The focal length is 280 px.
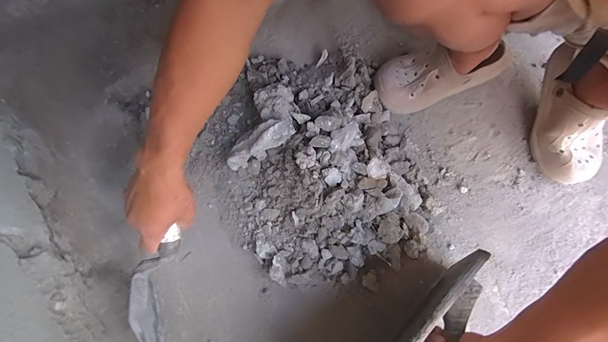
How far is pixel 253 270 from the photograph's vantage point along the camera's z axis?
1.624ft

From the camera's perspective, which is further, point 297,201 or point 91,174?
point 91,174

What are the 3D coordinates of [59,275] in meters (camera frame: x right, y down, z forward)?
(-0.387, 0.165, 0.451)

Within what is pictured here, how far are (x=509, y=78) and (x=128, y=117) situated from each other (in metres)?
0.816

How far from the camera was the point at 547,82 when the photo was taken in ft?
1.756

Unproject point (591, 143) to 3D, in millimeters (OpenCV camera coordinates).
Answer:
(546, -52, 541)

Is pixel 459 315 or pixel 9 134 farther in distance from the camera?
pixel 9 134

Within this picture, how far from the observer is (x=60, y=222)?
0.518 meters

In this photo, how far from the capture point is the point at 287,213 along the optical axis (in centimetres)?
48.7

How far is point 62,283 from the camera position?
0.448 meters

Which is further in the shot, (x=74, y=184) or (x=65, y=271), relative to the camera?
(x=74, y=184)

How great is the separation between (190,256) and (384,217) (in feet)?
1.134

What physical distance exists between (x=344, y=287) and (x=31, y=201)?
552 mm

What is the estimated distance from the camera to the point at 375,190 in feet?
1.526

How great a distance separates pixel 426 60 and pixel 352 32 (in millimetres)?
198

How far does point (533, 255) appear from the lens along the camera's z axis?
0.513m

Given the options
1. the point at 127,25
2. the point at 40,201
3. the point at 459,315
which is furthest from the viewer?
the point at 127,25

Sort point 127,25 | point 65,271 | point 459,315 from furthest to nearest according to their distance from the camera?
point 127,25 → point 65,271 → point 459,315

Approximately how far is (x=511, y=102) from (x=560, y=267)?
33.4 cm

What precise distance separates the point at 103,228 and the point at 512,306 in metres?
0.731

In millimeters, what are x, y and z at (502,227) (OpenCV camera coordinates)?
(366, 104, 526)

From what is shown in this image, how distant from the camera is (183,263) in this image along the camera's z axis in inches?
19.70

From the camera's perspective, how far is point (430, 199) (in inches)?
20.47
